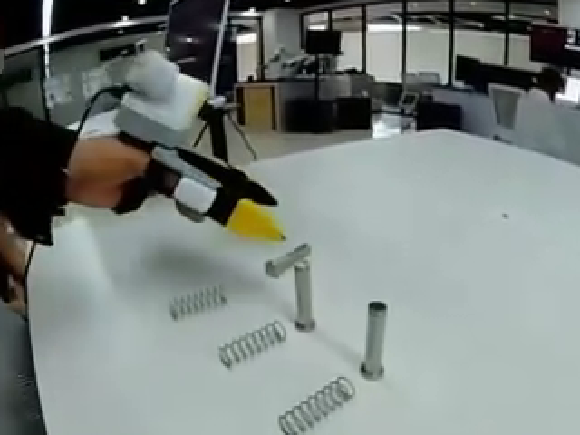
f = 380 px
camera depth of the spot at (191, 203) ... 33 cm
spatial distance the spot at (318, 135) to the spot at (579, 156) ... 390 cm
range to the spot at (283, 223) ... 49 cm
closer one (the spot at (367, 60), the spot at (541, 109)) ... The spot at (541, 109)
